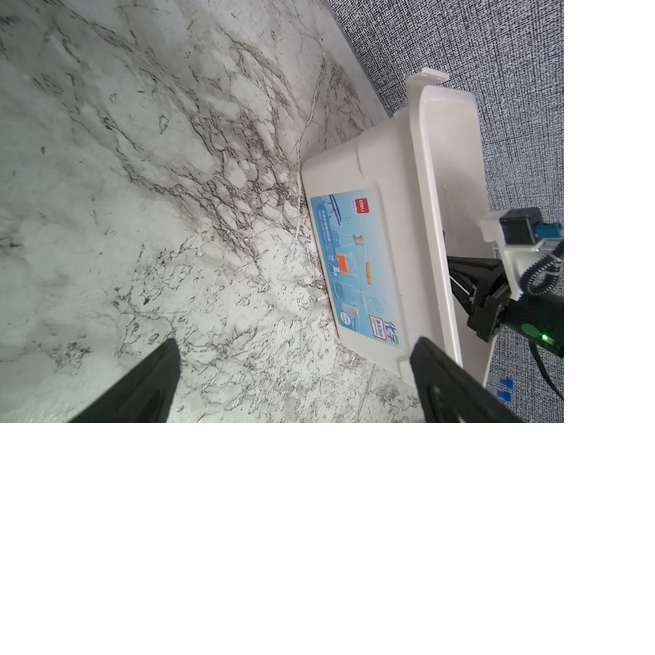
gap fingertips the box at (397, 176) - 18.0 cm
